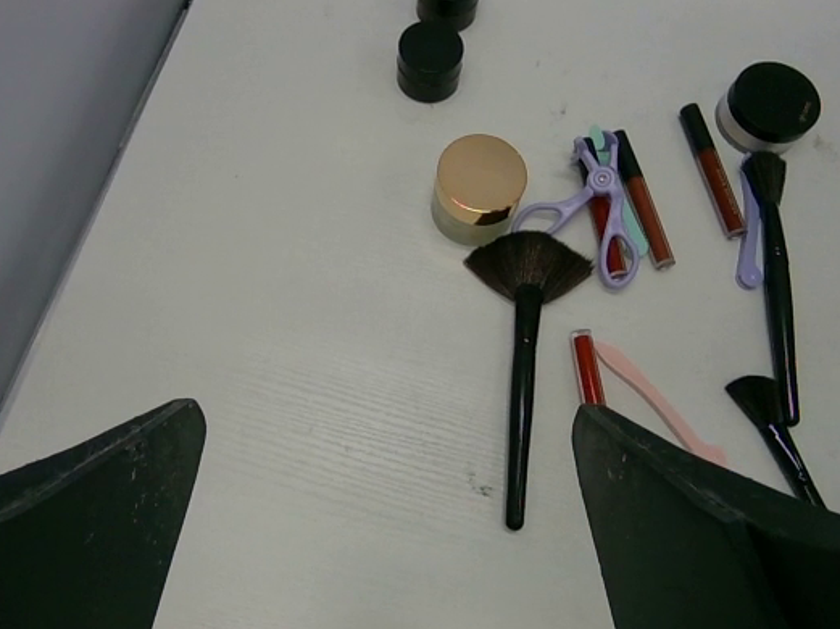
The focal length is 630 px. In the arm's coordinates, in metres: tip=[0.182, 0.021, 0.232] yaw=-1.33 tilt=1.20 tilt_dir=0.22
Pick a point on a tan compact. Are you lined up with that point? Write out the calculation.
Tan compact: pixel (479, 174)
Where the gripper would land if lowered vertically: (382, 493)
Offset right in the image ≈ 0.055 m
Offset up in the image ≈ 0.183 m
Image right, in the arm's axes = (cos(yaw), sin(yaw)) = (cos(-1.33), sin(-1.33)) = (0.238, -0.971)
Image up, in the arm's axes = (-sin(yaw), cos(yaw)) = (0.971, 0.238)
Move = offset right × image right + offset up × image up = 0.055 × (0.238, -0.971) + 0.183 × (0.971, 0.238) = (0.191, -0.010) m
Target = tip + move = (0.182, 0.021) + (0.191, -0.010) = (0.373, 0.011) m
Length of the move = √(0.191² + (-0.010)²) = 0.191 m
Lined up (within 0.02 m)? 0.191 ≥ 0.02, so no
